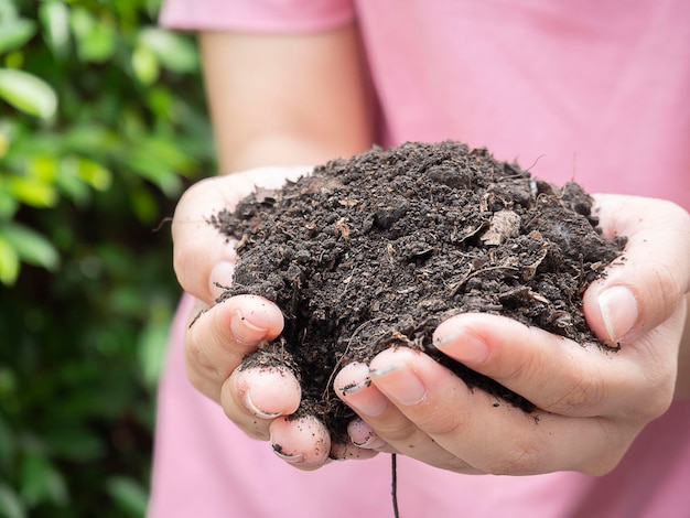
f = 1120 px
- how far away is the pile of soil from the camera in this shot
- 318 millimetres
- Which object has the greater depth, pixel (330, 65) or pixel (643, 291)?
- Pixel (330, 65)
- Looking at this photo, what's the depth of pixel (454, 125)?
- 429 millimetres
- depth of pixel (486, 135)
- 417 millimetres
- Can you measure the pile of soil at (410, 260) to pixel (643, 291)?
- 65 millimetres
